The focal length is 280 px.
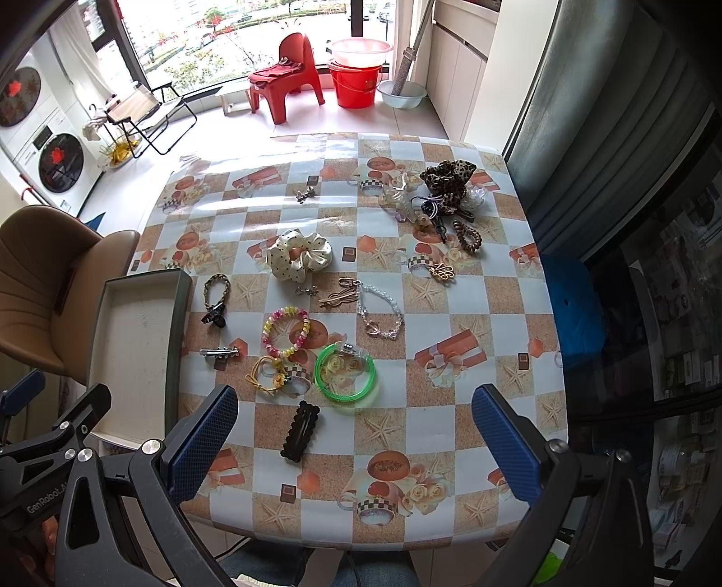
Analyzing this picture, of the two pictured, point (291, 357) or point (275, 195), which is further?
point (275, 195)

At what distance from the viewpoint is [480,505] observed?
10.95 inches

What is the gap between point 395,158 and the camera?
488 mm

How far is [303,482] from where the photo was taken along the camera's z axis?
30.4 centimetres

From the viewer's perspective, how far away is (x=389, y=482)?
11.91 inches

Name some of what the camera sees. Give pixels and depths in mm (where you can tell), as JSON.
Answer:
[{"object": "scrunchie", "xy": [299, 254], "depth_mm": 396}, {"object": "bangle", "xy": [345, 373]}, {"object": "beaded bracelet", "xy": [285, 331]}, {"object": "black hair clip", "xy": [300, 430], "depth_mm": 323}]

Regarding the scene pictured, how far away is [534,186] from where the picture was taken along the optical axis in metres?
0.454

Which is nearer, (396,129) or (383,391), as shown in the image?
(383,391)

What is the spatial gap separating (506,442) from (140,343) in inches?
19.87

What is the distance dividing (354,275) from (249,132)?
161.7cm

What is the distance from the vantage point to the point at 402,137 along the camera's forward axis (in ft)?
1.672

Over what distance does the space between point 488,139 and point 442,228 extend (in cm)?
46.0

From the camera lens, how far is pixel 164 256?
17.01 inches

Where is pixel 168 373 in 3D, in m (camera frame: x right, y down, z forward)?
(-0.264, 0.092, 0.325)

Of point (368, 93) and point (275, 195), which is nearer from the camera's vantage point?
point (275, 195)

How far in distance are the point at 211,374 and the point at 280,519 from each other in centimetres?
22.6

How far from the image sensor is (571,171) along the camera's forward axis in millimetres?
380

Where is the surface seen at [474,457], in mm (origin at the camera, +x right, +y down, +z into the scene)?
(162, 198, 309)
